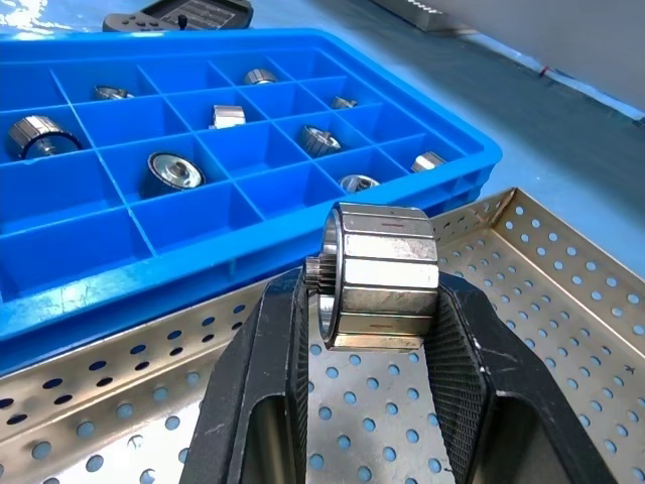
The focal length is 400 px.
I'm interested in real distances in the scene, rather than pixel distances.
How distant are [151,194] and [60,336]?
107mm

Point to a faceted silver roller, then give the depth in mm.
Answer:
(382, 274), 86 mm

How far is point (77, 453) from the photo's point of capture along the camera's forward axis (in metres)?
0.147

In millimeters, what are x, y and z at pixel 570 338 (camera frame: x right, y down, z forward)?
(153, 57, 240)

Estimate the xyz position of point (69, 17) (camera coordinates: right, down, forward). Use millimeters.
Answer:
(-255, -232, 405)

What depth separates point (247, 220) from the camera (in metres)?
0.217

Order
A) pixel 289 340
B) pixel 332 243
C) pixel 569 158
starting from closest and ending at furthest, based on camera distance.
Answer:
1. pixel 289 340
2. pixel 332 243
3. pixel 569 158

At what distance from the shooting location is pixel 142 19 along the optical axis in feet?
1.165

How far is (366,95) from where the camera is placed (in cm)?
34.3

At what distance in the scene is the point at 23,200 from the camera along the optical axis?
205 millimetres

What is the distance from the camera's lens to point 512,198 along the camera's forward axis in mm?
283

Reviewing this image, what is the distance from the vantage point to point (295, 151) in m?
0.265

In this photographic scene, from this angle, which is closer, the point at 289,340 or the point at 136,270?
the point at 289,340

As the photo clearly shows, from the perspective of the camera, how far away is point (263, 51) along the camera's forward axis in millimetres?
340

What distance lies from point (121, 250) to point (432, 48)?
22.59 inches

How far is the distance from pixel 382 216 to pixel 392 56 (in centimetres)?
51.4

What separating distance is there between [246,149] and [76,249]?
130 mm

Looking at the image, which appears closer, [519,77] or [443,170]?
[443,170]
